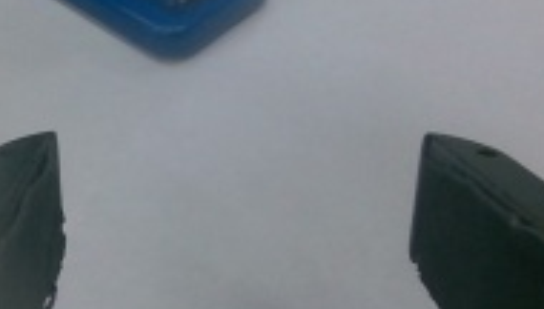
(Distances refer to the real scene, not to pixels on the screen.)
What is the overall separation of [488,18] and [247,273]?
0.407ft

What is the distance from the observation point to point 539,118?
0.620ft

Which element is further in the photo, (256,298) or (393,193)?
(393,193)

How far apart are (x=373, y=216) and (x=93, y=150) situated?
0.077m

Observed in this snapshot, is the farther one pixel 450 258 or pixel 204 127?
pixel 204 127

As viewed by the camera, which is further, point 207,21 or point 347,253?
point 207,21

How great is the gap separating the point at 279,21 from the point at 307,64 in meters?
0.022

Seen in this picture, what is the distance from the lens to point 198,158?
0.559 ft

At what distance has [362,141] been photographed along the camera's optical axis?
0.178 m

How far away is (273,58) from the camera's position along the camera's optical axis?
0.197 meters

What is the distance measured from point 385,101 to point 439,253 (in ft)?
0.336

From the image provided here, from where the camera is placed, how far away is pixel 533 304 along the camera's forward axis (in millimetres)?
75

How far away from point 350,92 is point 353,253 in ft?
0.176

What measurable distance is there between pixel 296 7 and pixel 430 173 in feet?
0.438

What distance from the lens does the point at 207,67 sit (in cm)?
19.2

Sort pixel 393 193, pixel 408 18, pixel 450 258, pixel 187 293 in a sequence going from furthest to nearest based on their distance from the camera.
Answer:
pixel 408 18, pixel 393 193, pixel 187 293, pixel 450 258

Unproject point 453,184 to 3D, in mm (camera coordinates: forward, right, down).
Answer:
(87, 24, 4)

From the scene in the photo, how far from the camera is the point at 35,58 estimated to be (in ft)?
0.623

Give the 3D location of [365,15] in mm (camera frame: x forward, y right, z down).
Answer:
(213, 30, -46)

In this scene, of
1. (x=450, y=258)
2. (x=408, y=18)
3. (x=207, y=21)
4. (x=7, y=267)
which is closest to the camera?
(x=7, y=267)

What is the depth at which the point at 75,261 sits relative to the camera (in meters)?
0.148

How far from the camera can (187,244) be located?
15.4 cm

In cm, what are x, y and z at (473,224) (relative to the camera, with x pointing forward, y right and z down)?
(8.4, 2.5, 0.9)
